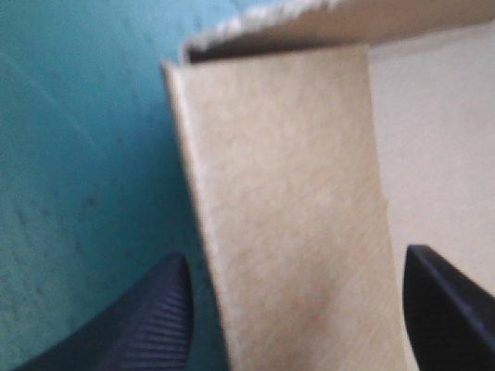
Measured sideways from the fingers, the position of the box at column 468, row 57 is 8.7 centimeters to the right.
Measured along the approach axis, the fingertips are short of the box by 13.2 centimeters.
